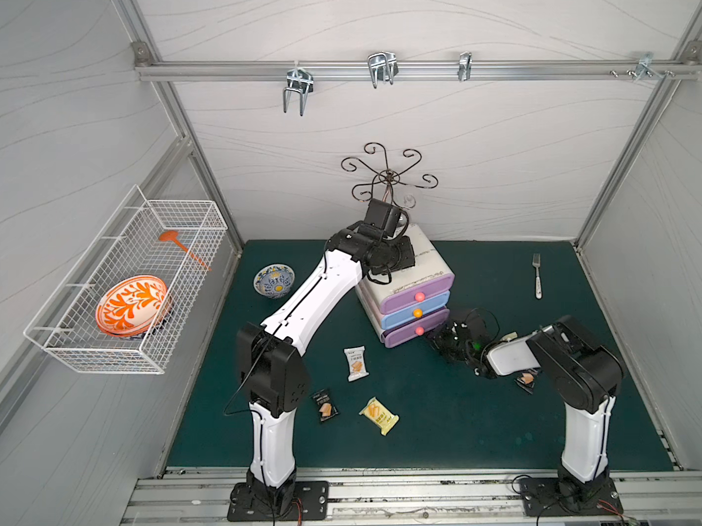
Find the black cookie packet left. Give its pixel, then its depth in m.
(326, 410), 0.857 m
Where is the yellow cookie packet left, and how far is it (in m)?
(375, 410), 0.858 m
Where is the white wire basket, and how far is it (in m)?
(139, 276), 0.638 m
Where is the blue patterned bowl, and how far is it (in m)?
(269, 279), 1.095 m
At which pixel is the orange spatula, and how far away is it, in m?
(170, 235), 0.795 m
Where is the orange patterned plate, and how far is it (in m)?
(135, 303), 0.651 m
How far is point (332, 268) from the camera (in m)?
0.578
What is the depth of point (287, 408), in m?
0.514
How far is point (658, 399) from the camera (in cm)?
93.6
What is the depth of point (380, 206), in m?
0.663
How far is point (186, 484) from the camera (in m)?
0.780
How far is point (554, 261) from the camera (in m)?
1.198
